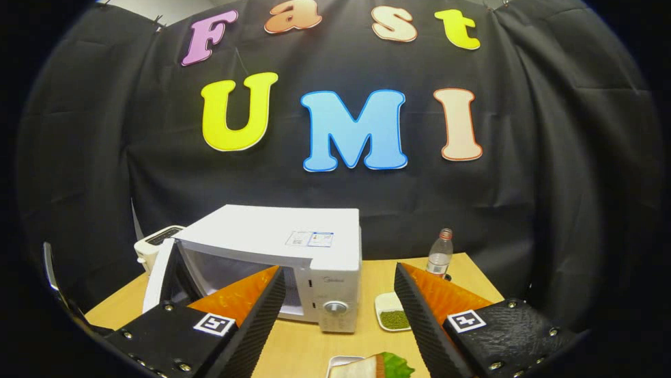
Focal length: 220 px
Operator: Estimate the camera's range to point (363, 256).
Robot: 76.0 cm
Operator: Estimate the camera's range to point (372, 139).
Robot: 69.6 cm
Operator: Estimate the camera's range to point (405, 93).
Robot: 65.7 cm
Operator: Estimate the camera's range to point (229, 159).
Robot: 71.1 cm
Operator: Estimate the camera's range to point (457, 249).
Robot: 71.4 cm
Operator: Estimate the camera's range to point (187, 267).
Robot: 40.8 cm
